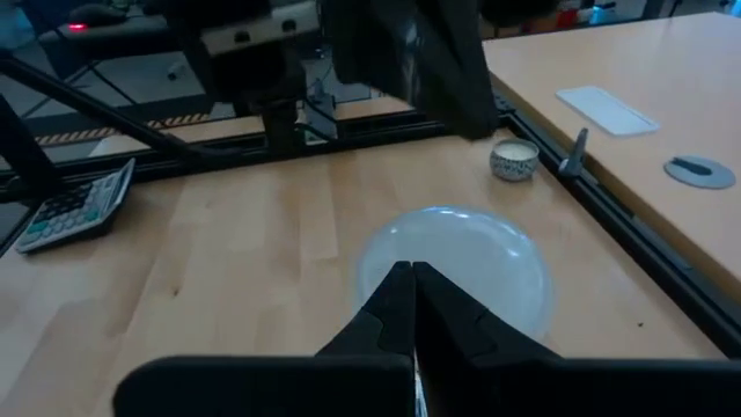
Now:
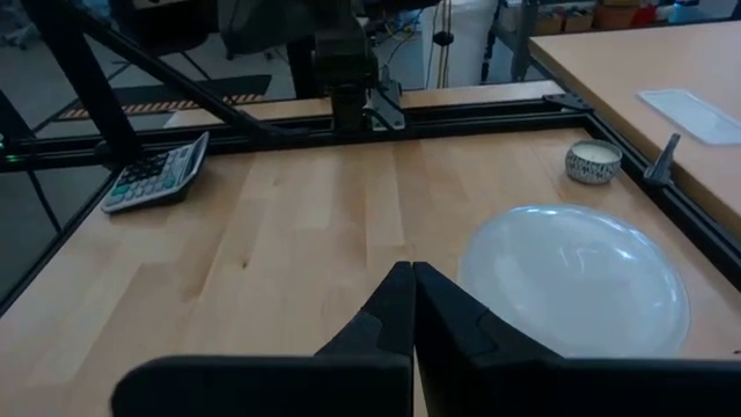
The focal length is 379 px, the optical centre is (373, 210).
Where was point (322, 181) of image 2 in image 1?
[256, 199]
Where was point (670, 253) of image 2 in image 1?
[585, 239]
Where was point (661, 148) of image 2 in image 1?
[574, 142]
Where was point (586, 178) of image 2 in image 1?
[509, 176]
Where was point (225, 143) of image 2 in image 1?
[154, 168]
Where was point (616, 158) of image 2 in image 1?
[533, 154]
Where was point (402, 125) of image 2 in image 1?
[336, 137]
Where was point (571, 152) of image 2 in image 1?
[493, 152]
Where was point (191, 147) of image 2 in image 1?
[117, 176]
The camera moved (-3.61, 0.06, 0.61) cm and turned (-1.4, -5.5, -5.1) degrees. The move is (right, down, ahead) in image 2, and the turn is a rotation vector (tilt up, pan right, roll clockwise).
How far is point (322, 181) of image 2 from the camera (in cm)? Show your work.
Same point in image 1: (256, 199)
Lens distortion: small
With the camera's turn undone = (256, 199) rotated by (1.4, 5.5, 5.1) degrees = (296, 182)
Shift in x = 296 − 322 = -26 px
Pixels from centre = 296 − 373 = -77 px
Depth = (focal length × move right − pixels from centre × move ahead) / shift = (379 × (-3.61) − (-77) × 0.61) / (-26) = (-1368.19 − (-46.97)) / (-26) = -1321.22 / (-26) = 50.8 cm
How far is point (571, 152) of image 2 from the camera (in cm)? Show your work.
Same point in image 1: (493, 152)
Lens distortion: small
With the camera's turn undone = (493, 152) rotated by (1.4, 5.5, 5.1) degrees = (540, 153)
Shift in x = 540 − 571 = -31 px
Pixels from centre = 540 − 373 = 167 px
Depth = (focal length × move right − pixels from centre × move ahead) / shift = (379 × (-3.61) − 167 × 0.61) / (-31) = (-1368.19 − 101.87) / (-31) = -1470.06 / (-31) = 47.4 cm
